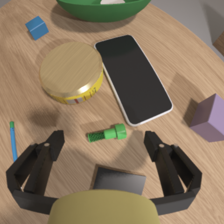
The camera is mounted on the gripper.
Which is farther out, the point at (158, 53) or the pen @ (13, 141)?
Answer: the point at (158, 53)
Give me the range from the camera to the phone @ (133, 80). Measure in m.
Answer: The camera is 0.186 m from the phone @ (133, 80).
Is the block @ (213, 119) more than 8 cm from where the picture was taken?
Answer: Yes
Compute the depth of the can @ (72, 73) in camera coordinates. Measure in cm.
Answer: Close to 15.7 cm.
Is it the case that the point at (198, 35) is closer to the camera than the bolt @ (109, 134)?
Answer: No
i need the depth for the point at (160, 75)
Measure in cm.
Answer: Somewhere near 19.9 cm.
